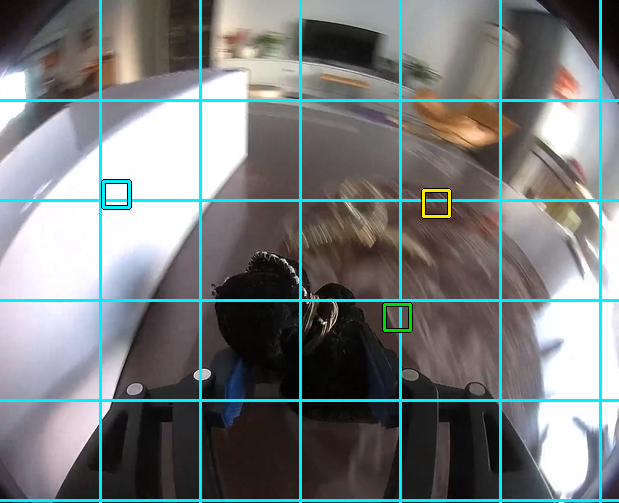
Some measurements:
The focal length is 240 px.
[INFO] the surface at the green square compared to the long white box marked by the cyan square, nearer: long white box marked by the cyan square
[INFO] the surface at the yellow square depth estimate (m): 0.244
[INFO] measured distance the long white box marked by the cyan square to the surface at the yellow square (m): 0.296
